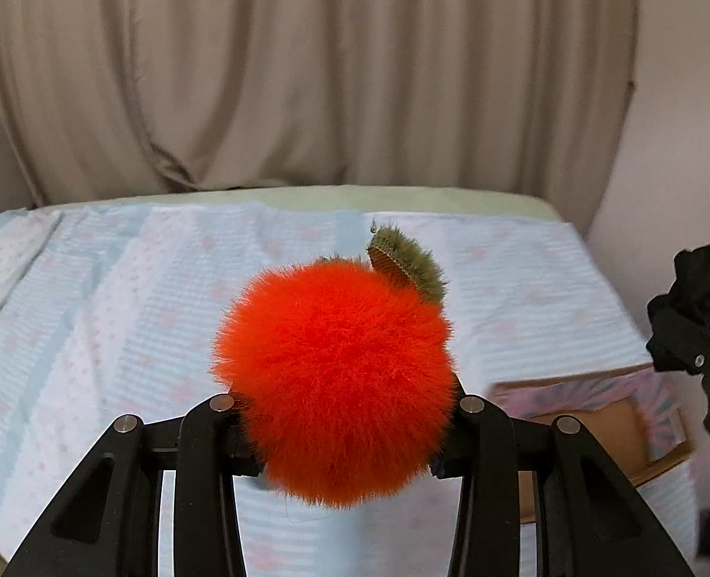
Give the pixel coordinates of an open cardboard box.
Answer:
(612, 430)

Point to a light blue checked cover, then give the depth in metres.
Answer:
(78, 306), 0.553 metres

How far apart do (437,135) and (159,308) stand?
0.735 metres

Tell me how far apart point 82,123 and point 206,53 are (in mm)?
485

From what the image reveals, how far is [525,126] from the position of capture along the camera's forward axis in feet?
2.317

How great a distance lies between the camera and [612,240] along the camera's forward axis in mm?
769

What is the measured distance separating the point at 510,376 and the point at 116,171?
43.71 inches

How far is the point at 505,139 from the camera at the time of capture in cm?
72.2

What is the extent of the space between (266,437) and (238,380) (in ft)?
0.060

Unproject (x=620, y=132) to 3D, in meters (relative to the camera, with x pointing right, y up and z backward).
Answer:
(0.721, 0.398, -0.604)

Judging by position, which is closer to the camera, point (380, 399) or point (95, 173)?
point (380, 399)

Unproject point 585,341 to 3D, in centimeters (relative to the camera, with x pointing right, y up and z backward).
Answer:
(40.3, -10.0, -47.7)

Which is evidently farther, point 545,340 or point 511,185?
point 511,185

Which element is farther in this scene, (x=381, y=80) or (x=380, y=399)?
(x=381, y=80)

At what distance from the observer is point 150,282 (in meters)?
0.618

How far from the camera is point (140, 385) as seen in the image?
0.444m

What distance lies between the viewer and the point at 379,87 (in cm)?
65.6

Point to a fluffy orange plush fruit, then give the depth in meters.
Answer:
(337, 381), 0.075 meters

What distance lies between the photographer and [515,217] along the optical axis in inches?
29.55

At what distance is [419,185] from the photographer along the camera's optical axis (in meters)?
0.832
